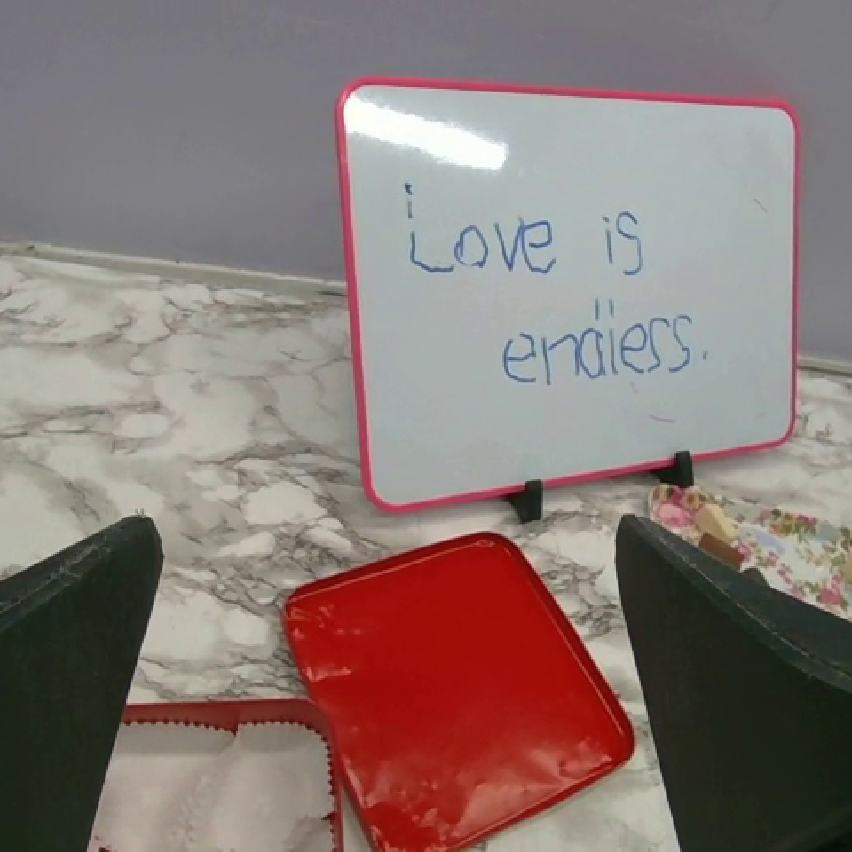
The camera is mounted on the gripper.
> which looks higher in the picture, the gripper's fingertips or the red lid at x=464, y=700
The gripper's fingertips
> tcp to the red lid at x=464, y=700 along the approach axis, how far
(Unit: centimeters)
10.3
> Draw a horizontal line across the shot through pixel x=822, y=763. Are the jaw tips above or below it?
Above
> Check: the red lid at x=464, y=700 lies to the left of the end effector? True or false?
False
